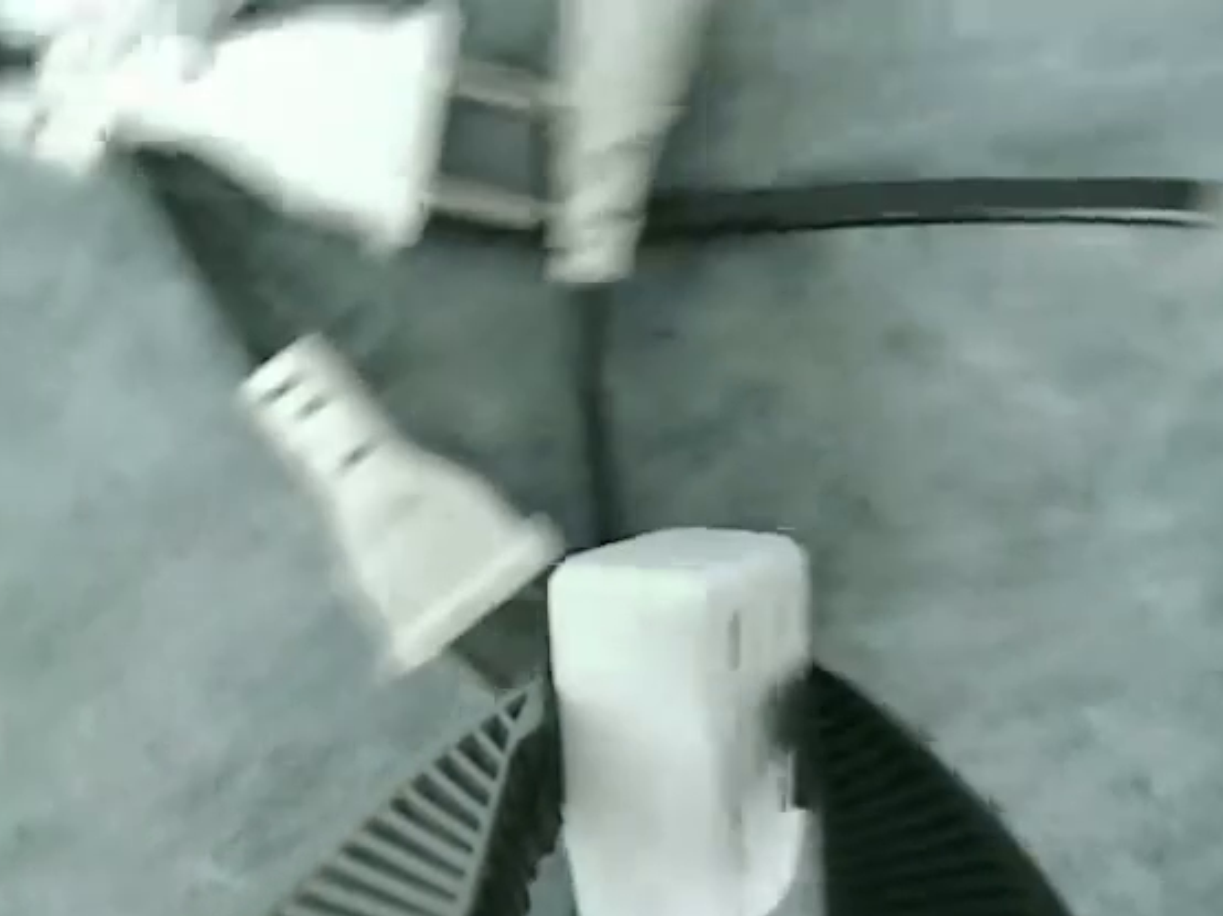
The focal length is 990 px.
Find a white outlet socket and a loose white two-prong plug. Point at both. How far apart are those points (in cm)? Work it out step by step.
White outlet socket: pixel (683, 773), depth ≈ 11.0 cm
Loose white two-prong plug: pixel (407, 519), depth ≈ 12.8 cm
Offset across the image ≈ 4.5 cm
Depth offset = 12.8 − 11.0 = 1.8 cm
Distance = √(offset across the image² + depth offset²) = √(4.5² + 1.8²) = 4.8 cm
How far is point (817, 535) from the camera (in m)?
0.132
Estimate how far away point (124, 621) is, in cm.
12.7
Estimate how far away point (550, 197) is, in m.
0.122
